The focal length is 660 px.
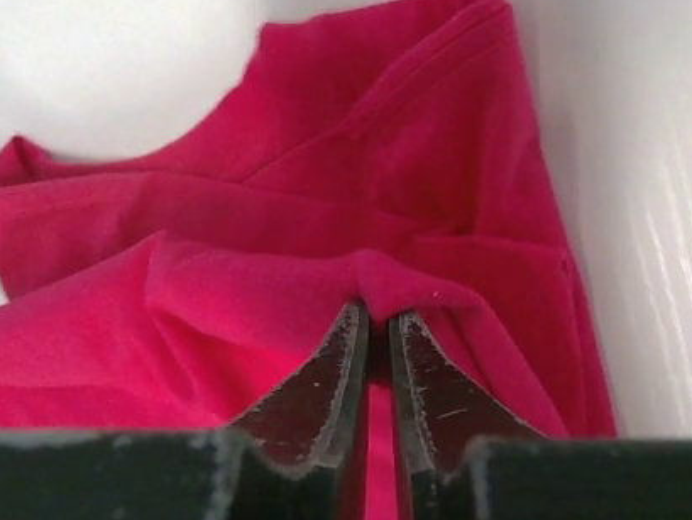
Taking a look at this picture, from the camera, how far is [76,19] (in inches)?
10.16

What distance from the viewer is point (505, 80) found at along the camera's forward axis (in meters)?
0.17

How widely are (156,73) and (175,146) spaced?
3.0cm

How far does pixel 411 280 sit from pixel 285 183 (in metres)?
0.07

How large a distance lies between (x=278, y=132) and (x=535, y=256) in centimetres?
9.1

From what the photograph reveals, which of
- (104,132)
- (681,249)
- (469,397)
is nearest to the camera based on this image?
(469,397)

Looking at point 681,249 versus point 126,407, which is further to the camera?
point 126,407

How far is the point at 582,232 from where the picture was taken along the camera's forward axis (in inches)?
7.15

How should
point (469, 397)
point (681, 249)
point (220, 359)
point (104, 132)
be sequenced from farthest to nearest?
point (104, 132), point (220, 359), point (681, 249), point (469, 397)

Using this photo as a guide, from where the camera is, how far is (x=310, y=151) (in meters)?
0.20

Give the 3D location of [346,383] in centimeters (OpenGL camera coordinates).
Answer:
(0.0, -1.9, -10.1)

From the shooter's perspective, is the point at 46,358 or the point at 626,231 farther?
the point at 46,358

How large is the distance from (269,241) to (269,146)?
0.100ft

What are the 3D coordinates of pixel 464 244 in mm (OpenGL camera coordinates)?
(33, 4, -180)

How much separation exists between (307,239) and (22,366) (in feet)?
0.40

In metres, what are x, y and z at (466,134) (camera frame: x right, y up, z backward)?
(0.033, 0.034, -0.179)

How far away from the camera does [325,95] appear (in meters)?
0.20

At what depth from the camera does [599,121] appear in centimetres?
17.2

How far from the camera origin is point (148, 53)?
245mm

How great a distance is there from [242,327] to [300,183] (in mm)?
50

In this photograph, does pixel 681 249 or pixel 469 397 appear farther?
pixel 681 249

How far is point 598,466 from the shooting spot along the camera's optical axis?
0.03 meters

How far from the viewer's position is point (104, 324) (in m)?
0.23
